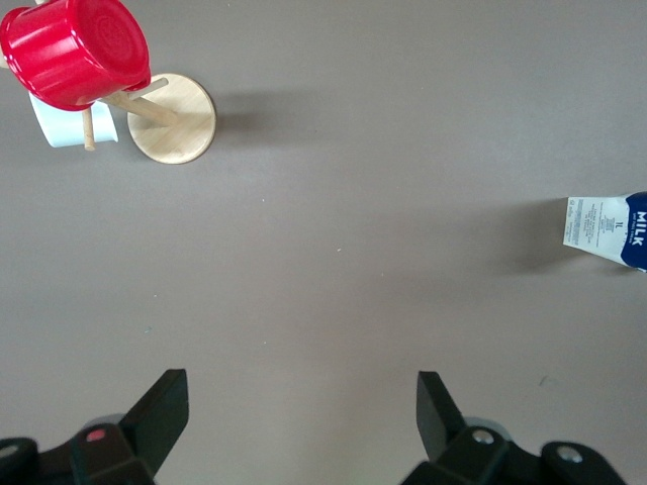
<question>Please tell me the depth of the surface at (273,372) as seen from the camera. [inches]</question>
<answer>24.5 in, roughly.</answer>
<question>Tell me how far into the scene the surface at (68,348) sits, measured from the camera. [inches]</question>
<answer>Around 24.6 in.</answer>
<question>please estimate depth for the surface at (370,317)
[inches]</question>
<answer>It's about 23.7 in away.</answer>
